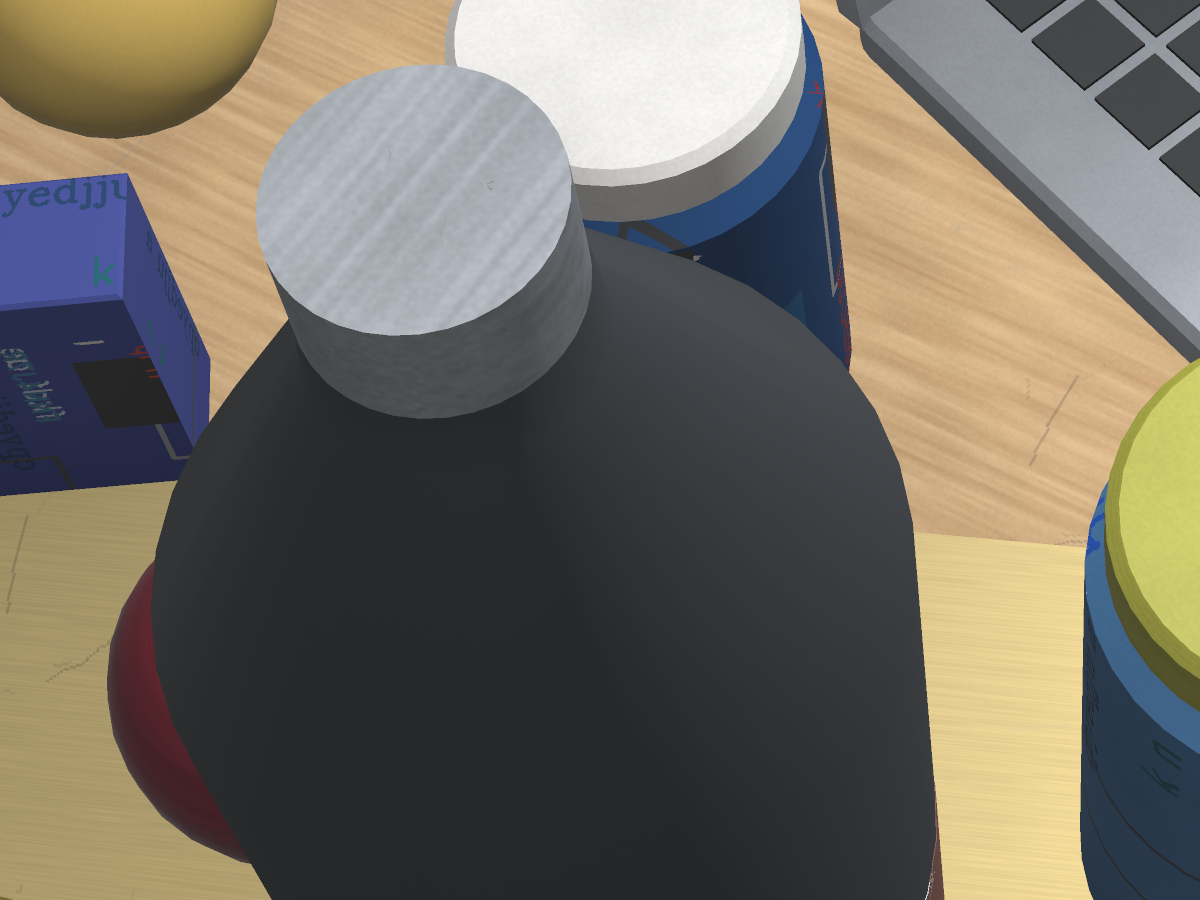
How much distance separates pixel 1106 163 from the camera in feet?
2.160

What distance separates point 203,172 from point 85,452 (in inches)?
3.07

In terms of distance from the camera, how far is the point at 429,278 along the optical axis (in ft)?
1.012

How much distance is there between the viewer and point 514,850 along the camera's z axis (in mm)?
354

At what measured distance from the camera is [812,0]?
0.700 meters

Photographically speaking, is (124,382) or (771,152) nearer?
(771,152)

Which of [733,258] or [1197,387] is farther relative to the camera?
[733,258]

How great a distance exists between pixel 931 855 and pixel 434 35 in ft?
1.030

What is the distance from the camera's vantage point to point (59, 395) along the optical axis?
0.629 metres

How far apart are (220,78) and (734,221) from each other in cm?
15.4

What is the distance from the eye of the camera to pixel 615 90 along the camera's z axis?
55.3 cm

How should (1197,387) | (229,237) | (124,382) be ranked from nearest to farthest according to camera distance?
(1197,387)
(124,382)
(229,237)

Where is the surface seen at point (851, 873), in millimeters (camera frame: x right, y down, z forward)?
(29, 50, 391)

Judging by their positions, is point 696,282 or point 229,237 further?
point 229,237

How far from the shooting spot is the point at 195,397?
65.5 centimetres

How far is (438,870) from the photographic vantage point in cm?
35.8

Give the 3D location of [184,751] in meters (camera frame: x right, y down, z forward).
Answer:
(-0.071, 0.052, 0.573)

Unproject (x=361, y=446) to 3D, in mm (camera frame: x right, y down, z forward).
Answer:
(-23, 0, 329)

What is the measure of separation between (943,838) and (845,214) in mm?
136

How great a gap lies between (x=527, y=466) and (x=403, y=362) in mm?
23

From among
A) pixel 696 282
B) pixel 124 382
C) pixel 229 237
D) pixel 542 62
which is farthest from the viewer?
pixel 229 237

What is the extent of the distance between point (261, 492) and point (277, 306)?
336 millimetres

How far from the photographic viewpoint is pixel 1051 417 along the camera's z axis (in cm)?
64.7
